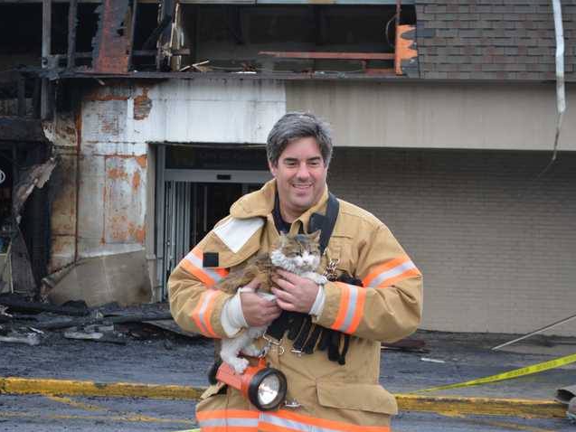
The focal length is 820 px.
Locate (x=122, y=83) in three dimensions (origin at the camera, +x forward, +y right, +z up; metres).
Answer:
(13.52, -2.74, 2.19)

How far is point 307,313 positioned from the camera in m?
2.73

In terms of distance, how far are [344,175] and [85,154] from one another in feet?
15.2

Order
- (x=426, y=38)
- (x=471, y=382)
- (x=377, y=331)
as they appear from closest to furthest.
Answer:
(x=377, y=331) < (x=471, y=382) < (x=426, y=38)

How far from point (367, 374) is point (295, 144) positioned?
0.84m

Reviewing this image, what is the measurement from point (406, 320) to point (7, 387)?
6.74 m

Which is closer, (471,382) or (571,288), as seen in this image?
(471,382)

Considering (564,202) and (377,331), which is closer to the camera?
(377,331)

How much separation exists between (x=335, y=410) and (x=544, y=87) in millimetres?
11417

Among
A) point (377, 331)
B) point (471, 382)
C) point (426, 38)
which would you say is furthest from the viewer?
point (426, 38)

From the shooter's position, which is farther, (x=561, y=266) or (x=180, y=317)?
(x=561, y=266)

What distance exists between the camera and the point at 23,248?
533 inches

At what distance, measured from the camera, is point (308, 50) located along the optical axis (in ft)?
50.9

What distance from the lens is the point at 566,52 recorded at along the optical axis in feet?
41.8

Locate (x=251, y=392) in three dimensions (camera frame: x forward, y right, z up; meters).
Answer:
(2.75, -0.12, -0.59)

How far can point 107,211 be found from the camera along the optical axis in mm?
13678

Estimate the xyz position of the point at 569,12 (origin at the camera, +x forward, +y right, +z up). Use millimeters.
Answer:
(12945, 4471, 3242)

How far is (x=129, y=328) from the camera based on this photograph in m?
11.8

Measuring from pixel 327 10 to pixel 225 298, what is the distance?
12.7m

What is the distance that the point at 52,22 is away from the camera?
15.2m

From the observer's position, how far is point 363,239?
9.38 feet

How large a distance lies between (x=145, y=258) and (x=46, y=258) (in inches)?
65.7

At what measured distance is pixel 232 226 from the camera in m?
2.94
